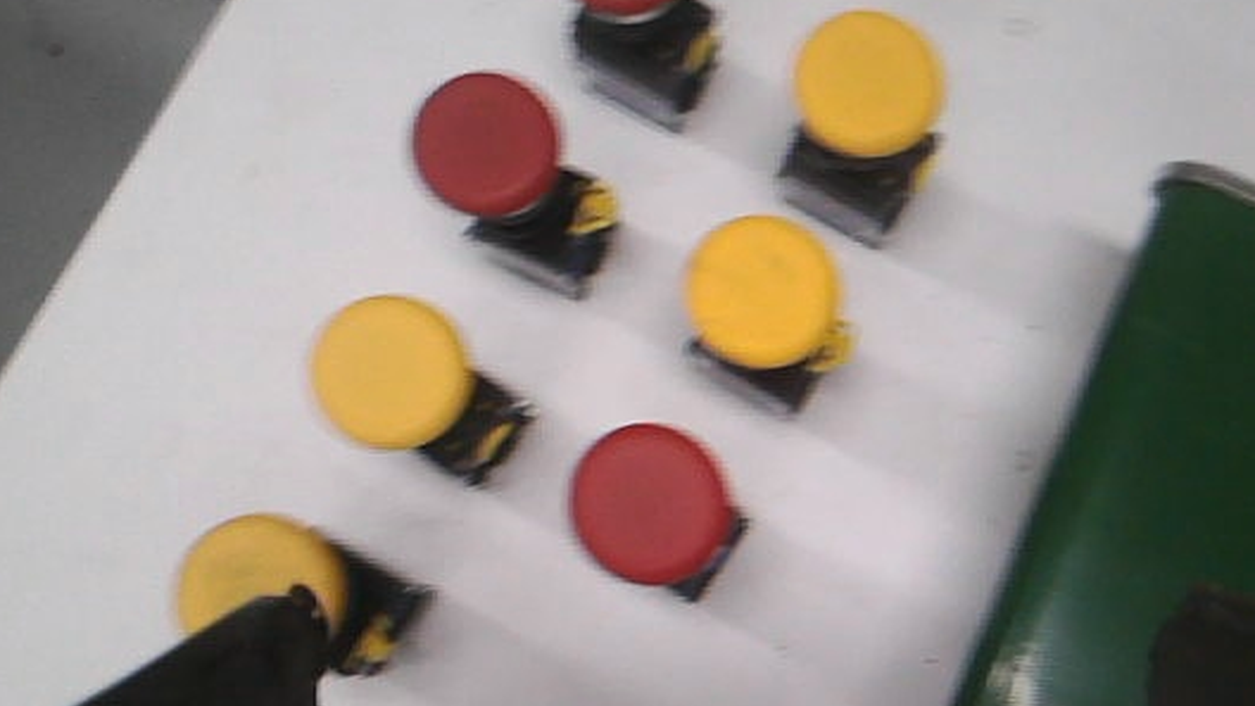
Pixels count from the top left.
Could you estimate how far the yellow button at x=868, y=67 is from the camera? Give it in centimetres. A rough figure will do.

29 centimeters or so.

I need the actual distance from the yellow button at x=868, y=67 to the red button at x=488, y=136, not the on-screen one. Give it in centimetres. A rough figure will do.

Roughly 10 centimeters in a straight line.

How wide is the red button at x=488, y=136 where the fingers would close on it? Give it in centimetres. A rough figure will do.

Best guess: 4 centimeters.

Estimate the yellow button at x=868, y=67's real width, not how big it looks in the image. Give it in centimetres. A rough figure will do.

4 centimeters, roughly.

